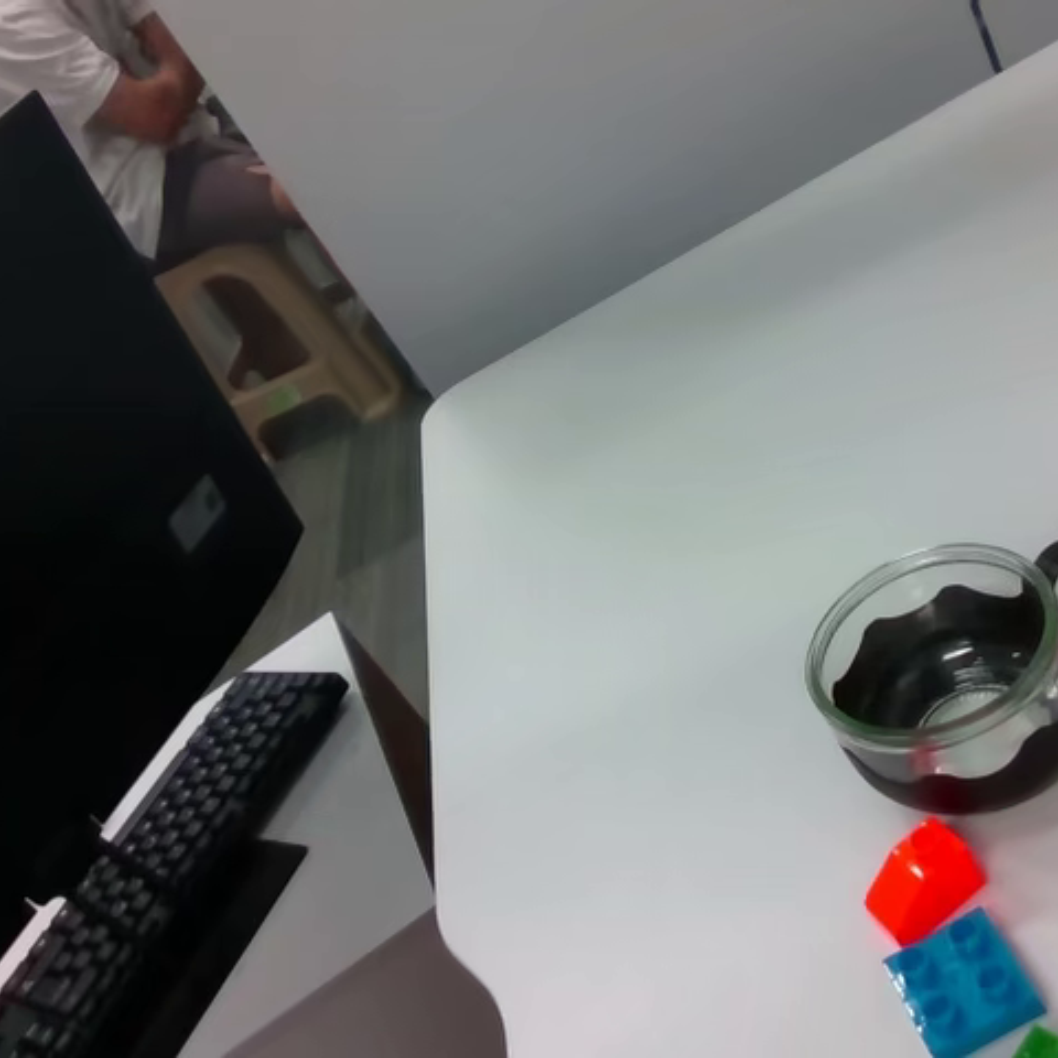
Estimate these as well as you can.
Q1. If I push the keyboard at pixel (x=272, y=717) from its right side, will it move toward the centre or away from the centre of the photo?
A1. away from the centre

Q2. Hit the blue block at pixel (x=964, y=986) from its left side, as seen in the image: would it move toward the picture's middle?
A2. no

